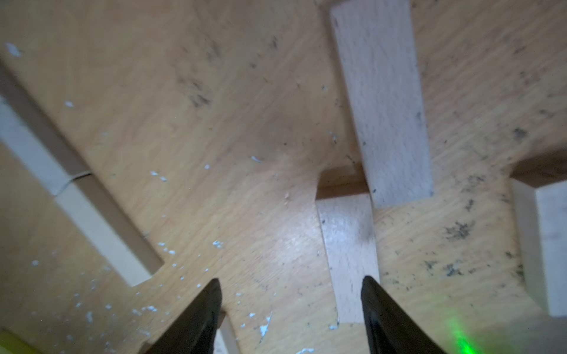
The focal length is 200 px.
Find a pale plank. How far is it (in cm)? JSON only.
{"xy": [348, 251], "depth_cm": 11.6}
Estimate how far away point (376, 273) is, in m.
0.118
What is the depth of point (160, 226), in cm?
15.6
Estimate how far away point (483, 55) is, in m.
0.084
